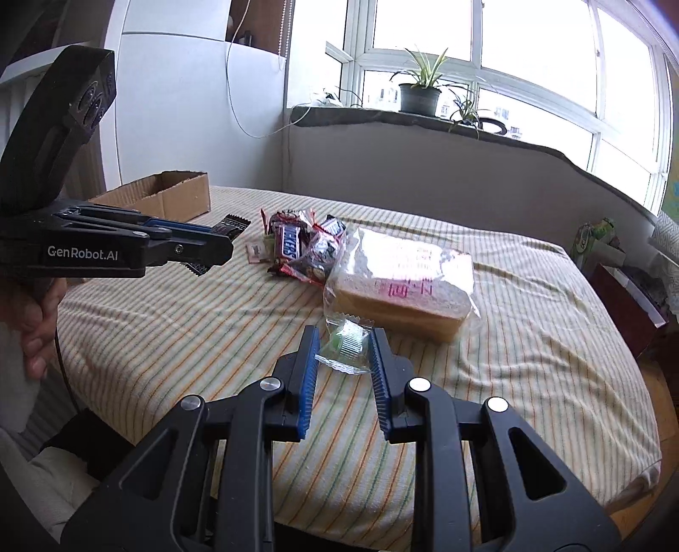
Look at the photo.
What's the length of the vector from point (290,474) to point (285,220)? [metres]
0.258
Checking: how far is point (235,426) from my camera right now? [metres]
0.056
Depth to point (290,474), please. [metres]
0.100
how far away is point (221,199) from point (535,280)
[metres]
0.522
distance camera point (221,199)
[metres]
0.438
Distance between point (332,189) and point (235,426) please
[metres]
0.873
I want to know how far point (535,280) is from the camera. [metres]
0.270
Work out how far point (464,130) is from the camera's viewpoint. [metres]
0.631
